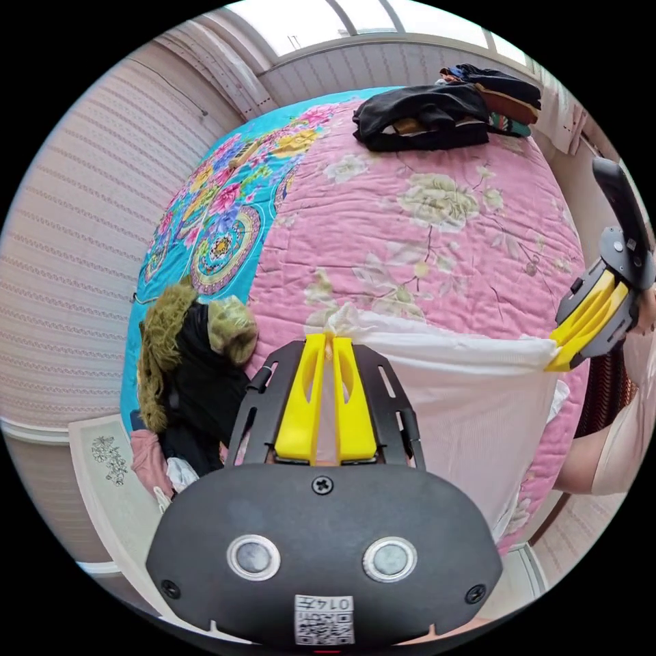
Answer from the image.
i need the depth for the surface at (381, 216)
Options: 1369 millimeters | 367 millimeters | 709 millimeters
367 millimeters
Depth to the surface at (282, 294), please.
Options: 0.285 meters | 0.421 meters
0.421 meters
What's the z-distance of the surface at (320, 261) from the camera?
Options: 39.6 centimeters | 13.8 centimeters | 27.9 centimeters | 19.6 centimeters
39.6 centimeters
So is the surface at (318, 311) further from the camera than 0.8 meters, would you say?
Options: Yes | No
No
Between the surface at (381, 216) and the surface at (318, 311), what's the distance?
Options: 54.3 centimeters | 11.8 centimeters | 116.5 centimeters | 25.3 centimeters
25.3 centimeters
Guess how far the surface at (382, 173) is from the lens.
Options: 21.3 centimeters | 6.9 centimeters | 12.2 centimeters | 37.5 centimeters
37.5 centimeters
